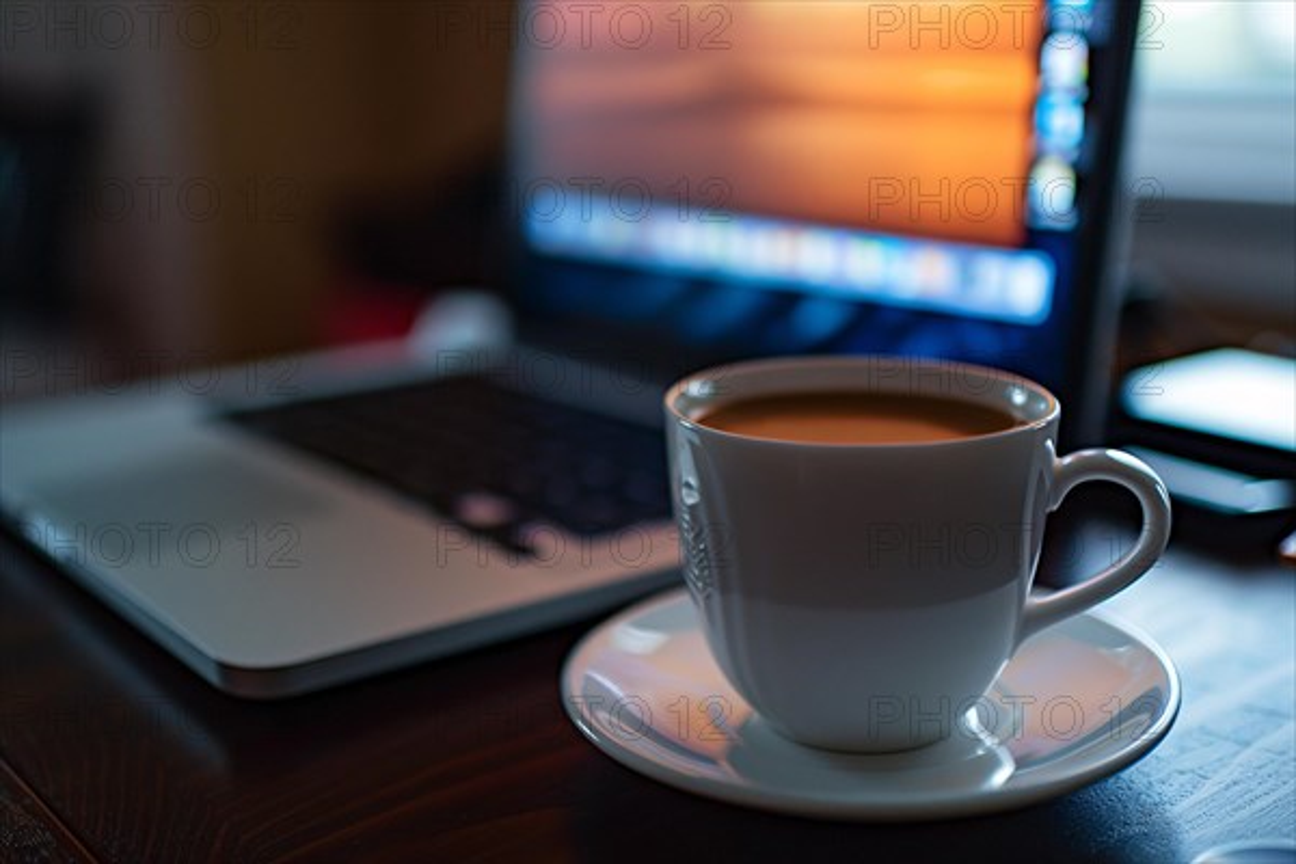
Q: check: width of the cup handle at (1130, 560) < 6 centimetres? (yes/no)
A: yes
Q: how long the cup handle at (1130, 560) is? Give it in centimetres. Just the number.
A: 5.2
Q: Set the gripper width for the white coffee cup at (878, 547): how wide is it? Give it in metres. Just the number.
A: 0.092
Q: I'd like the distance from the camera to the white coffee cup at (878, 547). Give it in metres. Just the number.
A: 0.473
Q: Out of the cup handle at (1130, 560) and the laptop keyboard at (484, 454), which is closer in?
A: cup handle
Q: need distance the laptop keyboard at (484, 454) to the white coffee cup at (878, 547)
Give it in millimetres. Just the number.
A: 280
